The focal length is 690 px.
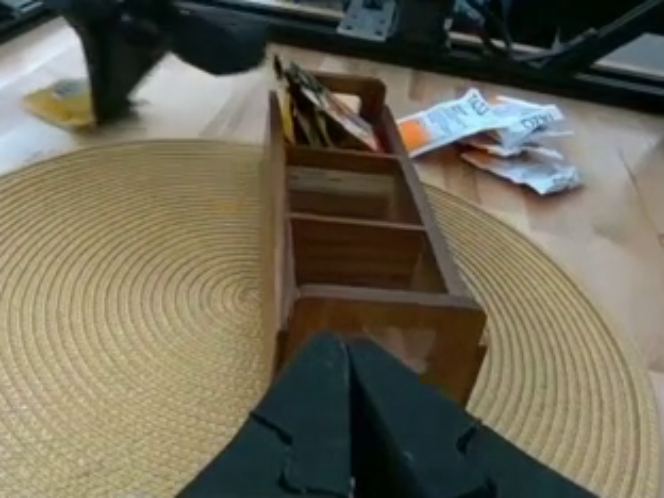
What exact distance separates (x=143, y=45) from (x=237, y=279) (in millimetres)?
195

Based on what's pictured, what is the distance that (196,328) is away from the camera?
0.31 meters

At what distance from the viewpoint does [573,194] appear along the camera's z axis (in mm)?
499

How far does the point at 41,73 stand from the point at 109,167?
17.2 cm

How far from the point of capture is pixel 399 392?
8.4cm

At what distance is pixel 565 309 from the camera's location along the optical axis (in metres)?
0.37

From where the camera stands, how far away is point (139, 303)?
32.0cm

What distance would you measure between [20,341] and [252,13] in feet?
1.74

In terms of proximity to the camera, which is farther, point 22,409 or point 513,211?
point 513,211

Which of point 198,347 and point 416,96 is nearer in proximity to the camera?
point 198,347

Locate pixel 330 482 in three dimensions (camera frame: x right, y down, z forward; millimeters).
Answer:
(0, 21, 63)

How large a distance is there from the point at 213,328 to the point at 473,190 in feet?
0.78

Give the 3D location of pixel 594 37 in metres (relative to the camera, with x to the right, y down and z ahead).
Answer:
(0.261, -0.211, 0.701)

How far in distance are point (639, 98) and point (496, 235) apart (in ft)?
1.16

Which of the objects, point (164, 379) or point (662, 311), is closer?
point (164, 379)

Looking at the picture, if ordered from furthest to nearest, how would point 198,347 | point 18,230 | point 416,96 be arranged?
point 416,96 > point 18,230 > point 198,347

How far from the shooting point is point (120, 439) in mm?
253

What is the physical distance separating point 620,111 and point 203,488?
0.69m

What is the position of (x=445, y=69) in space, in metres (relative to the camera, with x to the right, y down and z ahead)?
(0.113, -0.180, 0.698)

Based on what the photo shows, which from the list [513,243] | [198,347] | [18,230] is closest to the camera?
[198,347]

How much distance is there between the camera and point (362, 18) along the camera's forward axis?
72.3 cm

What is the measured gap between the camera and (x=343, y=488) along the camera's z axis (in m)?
0.06

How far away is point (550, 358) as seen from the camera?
33.6 centimetres
